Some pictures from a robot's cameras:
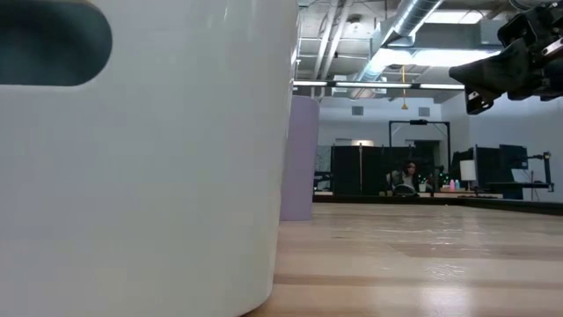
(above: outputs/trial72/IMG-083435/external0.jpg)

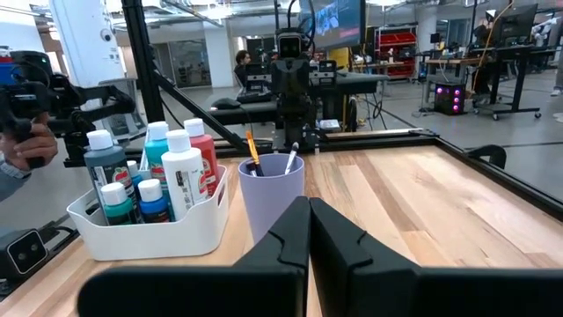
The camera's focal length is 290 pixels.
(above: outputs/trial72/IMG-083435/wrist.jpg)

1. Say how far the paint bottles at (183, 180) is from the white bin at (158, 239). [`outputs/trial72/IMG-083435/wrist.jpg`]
3.6 inches
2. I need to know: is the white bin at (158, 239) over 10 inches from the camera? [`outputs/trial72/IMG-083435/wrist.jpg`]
Yes
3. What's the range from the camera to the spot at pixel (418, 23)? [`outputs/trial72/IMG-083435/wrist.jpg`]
193.1 inches
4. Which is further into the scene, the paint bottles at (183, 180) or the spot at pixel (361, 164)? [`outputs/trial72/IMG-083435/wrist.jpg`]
The spot at pixel (361, 164)
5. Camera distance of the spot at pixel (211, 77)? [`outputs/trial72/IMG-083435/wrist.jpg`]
184.9 inches
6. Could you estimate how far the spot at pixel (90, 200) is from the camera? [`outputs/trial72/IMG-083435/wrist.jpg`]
16.4 inches
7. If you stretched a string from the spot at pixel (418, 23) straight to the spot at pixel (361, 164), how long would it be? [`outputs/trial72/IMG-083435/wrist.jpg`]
209.8 inches
